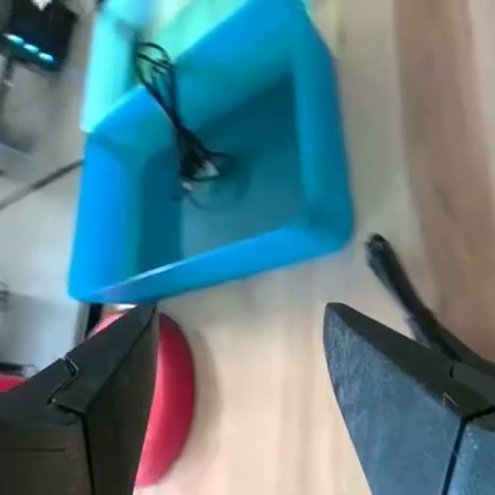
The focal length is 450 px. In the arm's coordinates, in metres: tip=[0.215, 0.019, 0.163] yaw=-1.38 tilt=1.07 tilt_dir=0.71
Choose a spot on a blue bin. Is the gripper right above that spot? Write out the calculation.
Blue bin: pixel (162, 245)
Spot straight below the gripper: (456, 414)
Gap right in the picture ≈ -0.217 m
Gap up in the picture ≈ 0.181 m
Picture right, in the arm's axes = (cos(yaw), sin(yaw)) = (cos(-1.38), sin(-1.38)) = (0.190, -0.982)
Picture up, in the arm's axes = (-sin(yaw), cos(yaw)) = (0.982, 0.190)
Move = gap right × picture right + gap up × picture up = -0.217 × (0.190, -0.982) + 0.181 × (0.982, 0.190) = (0.137, 0.247) m
New position = tip + move = (0.215, 0.019) + (0.137, 0.247) = (0.352, 0.266) m
Distance to move = √(0.137² + 0.247²) = 0.282 m
Lined up (within 0.02 m)? 0.282 ≥ 0.02, so no
